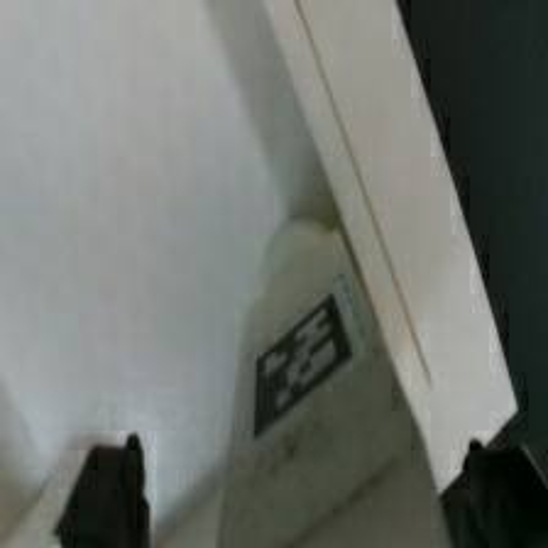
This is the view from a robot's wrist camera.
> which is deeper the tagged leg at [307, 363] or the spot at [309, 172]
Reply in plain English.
It would be the spot at [309, 172].
